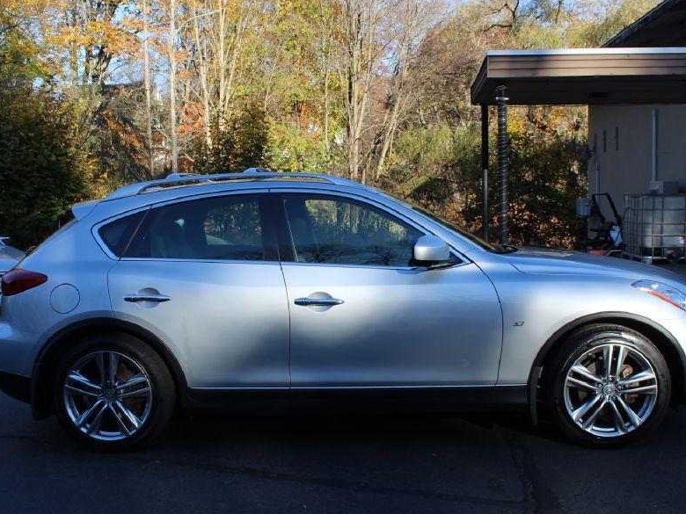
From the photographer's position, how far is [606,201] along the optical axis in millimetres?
24519

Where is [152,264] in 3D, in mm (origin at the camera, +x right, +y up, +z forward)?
(-1162, -49, 5023)

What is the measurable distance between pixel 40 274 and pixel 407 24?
20656 mm

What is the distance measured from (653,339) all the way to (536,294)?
81 centimetres

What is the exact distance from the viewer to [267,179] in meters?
5.29

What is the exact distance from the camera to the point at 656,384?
4907mm

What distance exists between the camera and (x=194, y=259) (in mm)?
5038

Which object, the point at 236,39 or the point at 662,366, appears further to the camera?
the point at 236,39

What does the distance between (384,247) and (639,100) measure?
518 inches

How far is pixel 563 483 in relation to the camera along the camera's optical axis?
446 centimetres

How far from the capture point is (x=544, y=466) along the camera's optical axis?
15.5ft

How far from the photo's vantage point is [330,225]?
5.08 m

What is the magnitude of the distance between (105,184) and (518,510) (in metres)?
23.6

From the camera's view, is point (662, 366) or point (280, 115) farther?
point (280, 115)

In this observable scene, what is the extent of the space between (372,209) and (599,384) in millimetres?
1731

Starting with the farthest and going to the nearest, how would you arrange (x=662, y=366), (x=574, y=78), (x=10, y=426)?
(x=574, y=78), (x=10, y=426), (x=662, y=366)

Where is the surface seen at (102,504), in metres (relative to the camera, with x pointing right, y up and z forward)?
(-1.26, -1.30, 4.30)

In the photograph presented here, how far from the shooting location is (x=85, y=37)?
3303 centimetres

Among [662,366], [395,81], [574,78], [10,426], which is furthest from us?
[395,81]

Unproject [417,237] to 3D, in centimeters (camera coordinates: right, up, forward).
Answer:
(45, 12, 501)

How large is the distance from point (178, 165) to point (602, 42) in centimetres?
2007

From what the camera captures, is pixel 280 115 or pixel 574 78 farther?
pixel 280 115

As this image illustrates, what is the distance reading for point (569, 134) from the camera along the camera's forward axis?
3198 centimetres
